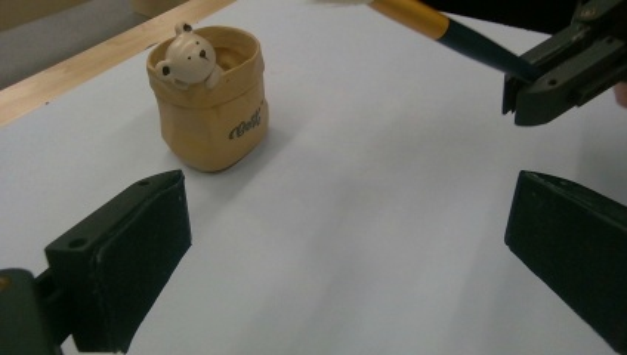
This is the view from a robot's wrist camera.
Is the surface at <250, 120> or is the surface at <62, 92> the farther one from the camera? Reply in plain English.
Probably the surface at <62, 92>.
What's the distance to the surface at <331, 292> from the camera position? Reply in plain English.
19.1 cm, roughly.
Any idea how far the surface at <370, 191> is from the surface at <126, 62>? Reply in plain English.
Estimated: 30.4 cm.
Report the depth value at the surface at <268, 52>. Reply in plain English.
Roughly 36.8 cm.
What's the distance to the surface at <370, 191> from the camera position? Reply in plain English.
It's roughly 23.9 cm from the lens.
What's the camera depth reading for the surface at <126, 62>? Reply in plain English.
I'd estimate 35.0 cm.
